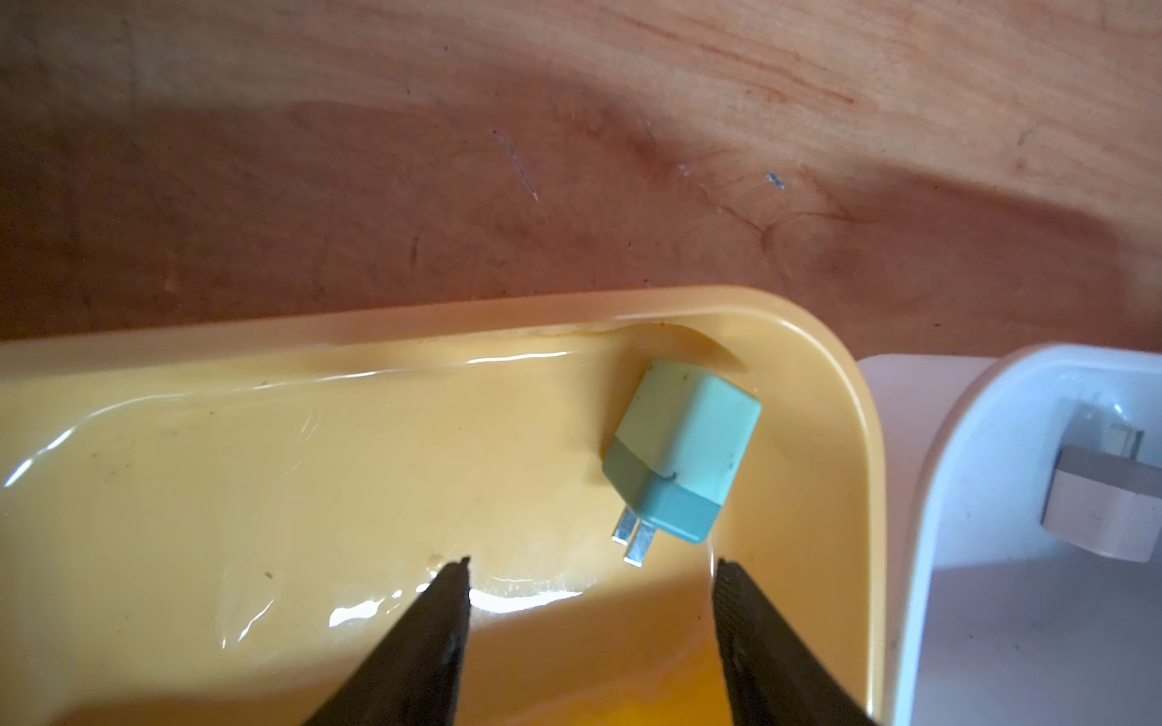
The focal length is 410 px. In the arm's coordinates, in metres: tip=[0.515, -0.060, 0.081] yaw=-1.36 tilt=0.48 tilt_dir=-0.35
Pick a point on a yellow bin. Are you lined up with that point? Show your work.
Yellow bin: pixel (252, 477)
Spot straight below the gripper: (547, 487)
Offset right in the picture ~ -0.091 m
Offset up in the picture ~ 0.013 m
Picture right, in the arm's axes = (cos(yaw), sin(yaw)) = (cos(-1.36), sin(-1.36)) = (0.209, -0.978)
Picture up, in the arm's axes = (-sin(yaw), cos(yaw)) = (0.978, 0.209)
Move = offset right * picture right + offset up * picture up = -0.091 * (0.209, -0.978) + 0.013 * (0.978, 0.209) = (-0.006, 0.092) m
Goal = tip + move = (0.515, -0.060) + (-0.006, 0.092) = (0.509, 0.032) m
Length of the move = sqrt((-0.006)**2 + 0.092**2) = 0.092 m
Lined up (within 0.02 m)? 0.092 >= 0.02, so no
